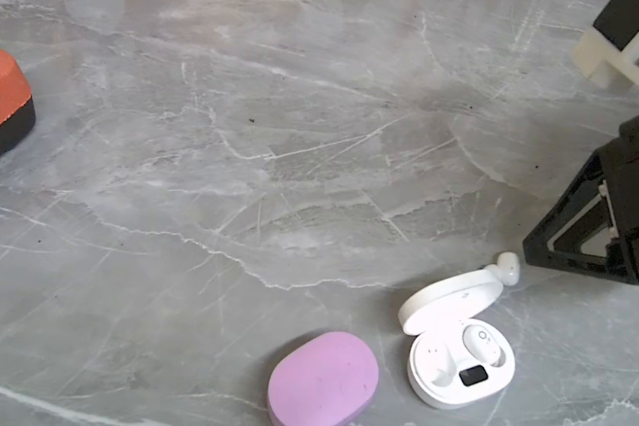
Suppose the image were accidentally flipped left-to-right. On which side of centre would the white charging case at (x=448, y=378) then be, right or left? Left.
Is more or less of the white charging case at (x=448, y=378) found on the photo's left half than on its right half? Less.
